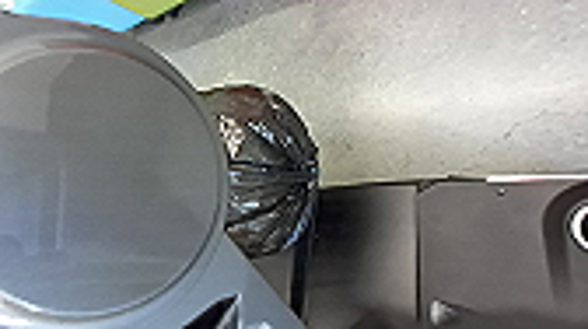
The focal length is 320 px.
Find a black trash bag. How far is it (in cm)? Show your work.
Pixel: (271, 148)
Edges: (252, 88), (284, 246)
Apparent size = sqrt((284 - 252)^2 + (246 - 88)^2) = 161 px
Physical size: about 24.0 cm
Depth = focal length * physical size / apparent size = 320 * 24.0 / 161 = 47.7 cm
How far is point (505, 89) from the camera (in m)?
0.595
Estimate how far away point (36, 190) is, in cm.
18.5
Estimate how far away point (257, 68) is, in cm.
100.9
